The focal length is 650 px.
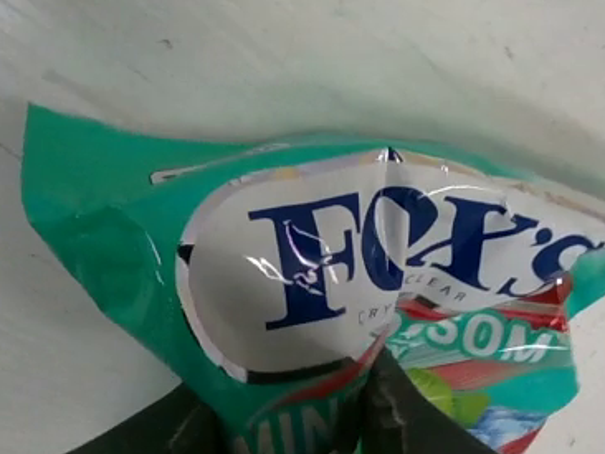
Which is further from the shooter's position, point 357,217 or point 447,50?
point 447,50

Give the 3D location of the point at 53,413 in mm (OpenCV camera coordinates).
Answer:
(-61, 46, 157)

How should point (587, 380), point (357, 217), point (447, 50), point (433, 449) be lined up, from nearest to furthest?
point (433, 449) → point (357, 217) → point (447, 50) → point (587, 380)

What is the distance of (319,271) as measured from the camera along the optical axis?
0.10 meters

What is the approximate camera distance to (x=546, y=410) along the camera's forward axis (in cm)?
15.3

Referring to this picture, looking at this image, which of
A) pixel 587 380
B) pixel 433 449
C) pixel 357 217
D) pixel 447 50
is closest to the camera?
pixel 433 449

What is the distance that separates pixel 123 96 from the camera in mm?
118

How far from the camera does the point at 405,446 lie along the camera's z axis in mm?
82

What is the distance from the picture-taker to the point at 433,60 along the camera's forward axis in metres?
0.12

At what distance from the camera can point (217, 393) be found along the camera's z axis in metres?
0.10

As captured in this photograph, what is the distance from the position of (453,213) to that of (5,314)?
0.10m

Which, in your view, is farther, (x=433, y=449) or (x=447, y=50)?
(x=447, y=50)

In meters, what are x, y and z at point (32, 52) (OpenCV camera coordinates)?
(-0.044, -0.029, 0.111)

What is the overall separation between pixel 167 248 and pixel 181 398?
25mm

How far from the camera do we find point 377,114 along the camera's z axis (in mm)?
129

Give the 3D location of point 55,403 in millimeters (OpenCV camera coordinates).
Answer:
(-59, 43, 155)

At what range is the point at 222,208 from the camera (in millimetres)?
97

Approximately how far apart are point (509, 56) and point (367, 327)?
0.205 feet

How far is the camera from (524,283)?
0.414ft

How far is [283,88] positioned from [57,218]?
4.7 cm

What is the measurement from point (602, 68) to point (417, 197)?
0.187ft

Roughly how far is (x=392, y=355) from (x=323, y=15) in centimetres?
6.5

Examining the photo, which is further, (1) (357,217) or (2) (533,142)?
(2) (533,142)
